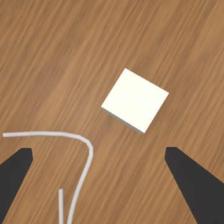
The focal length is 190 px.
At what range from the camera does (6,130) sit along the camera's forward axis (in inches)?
9.17

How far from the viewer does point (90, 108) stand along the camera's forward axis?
0.770 ft

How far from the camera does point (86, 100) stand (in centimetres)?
23.6

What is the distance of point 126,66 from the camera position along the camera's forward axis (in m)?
0.240

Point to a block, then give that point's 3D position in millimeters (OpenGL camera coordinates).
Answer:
[134,101], at (22, 11, -199)

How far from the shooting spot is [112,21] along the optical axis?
24.8 centimetres

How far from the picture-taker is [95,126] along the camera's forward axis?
0.759 feet

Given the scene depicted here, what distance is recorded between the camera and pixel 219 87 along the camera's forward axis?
235 mm

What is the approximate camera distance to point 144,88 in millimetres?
200
